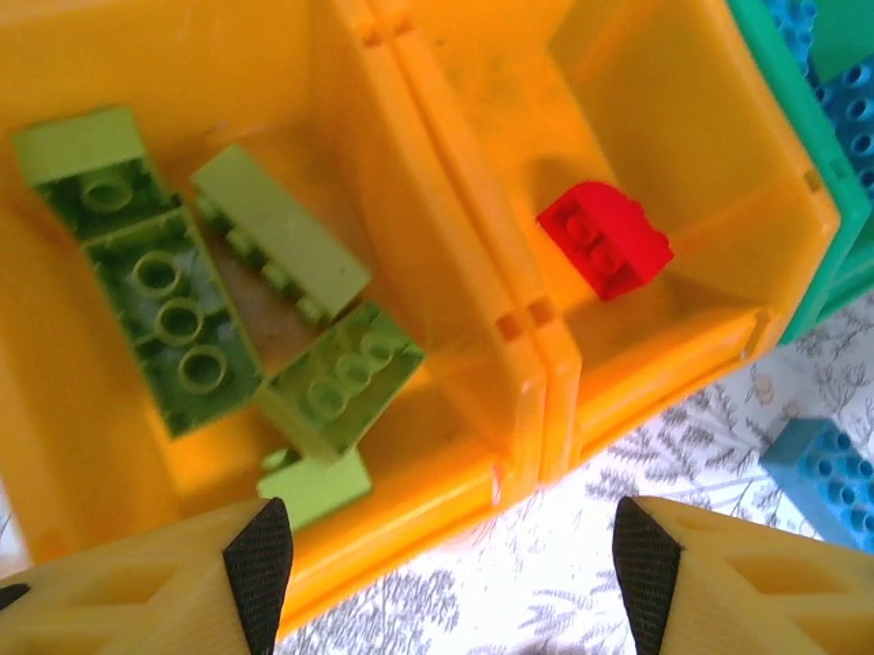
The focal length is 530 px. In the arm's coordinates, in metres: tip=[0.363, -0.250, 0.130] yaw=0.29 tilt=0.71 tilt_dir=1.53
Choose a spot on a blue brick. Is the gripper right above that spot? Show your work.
Blue brick: pixel (814, 463)
Where the gripper would land: (385, 488)
Error right in the picture ≈ 0.188 m
Error up in the picture ≈ 0.002 m
Picture right, in the arm's axes = (cos(yaw), sin(yaw)) = (cos(0.29), sin(0.29)) = (0.958, 0.286)
Picture up, in the arm's axes = (-sin(yaw), cos(yaw)) = (-0.286, 0.958)
Move = error right × picture right + error up × picture up = 0.188 × (0.958, 0.286) + 0.002 × (-0.286, 0.958) = (0.180, 0.056) m
New position = tip + move = (0.363, -0.250) + (0.180, 0.056) = (0.543, -0.194) m
Distance to move = √(0.180² + 0.056²) = 0.189 m
Lined up (within 0.02 m)? 0.189 ≥ 0.02, so no
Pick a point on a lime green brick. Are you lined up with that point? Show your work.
Lime green brick: pixel (271, 231)
Where the gripper would land: (385, 488)
Error right in the picture ≈ -0.038 m
Error up in the picture ≈ 0.081 m
Picture right, in the arm's axes = (cos(yaw), sin(yaw)) = (cos(0.29), sin(0.29)) = (0.958, 0.286)
Picture up, in the arm's axes = (-sin(yaw), cos(yaw)) = (-0.286, 0.958)
Move = error right × picture right + error up × picture up = -0.038 × (0.958, 0.286) + 0.081 × (-0.286, 0.958) = (-0.060, 0.067) m
New position = tip + move = (0.363, -0.250) + (-0.060, 0.067) = (0.303, -0.183) m
Distance to move = √((-0.060)² + 0.067²) = 0.090 m
Lined up (within 0.02 m)? 0.090 ≥ 0.02, so no
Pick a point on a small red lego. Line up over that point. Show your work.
Small red lego: pixel (596, 224)
Where the gripper would land: (385, 488)
Error right in the picture ≈ 0.081 m
Error up in the picture ≈ 0.096 m
Picture right, in the arm's axes = (cos(yaw), sin(yaw)) = (cos(0.29), sin(0.29)) = (0.958, 0.286)
Picture up, in the arm's axes = (-sin(yaw), cos(yaw)) = (-0.286, 0.958)
Move = error right × picture right + error up × picture up = 0.081 × (0.958, 0.286) + 0.096 × (-0.286, 0.958) = (0.050, 0.115) m
New position = tip + move = (0.363, -0.250) + (0.050, 0.115) = (0.413, -0.135) m
Distance to move = √(0.050² + 0.115²) = 0.125 m
Lined up already (within 0.02 m)? 0.125 ≥ 0.02, so no
